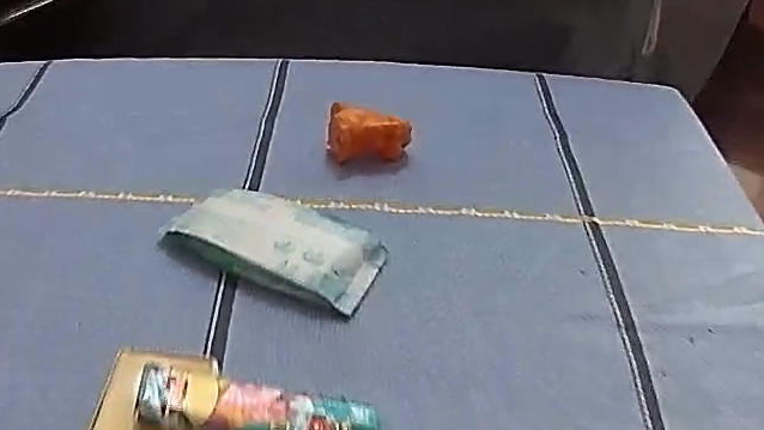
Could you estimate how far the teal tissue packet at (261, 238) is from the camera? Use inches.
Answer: approximately 12.1in
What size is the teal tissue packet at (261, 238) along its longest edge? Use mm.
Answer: approximately 88mm
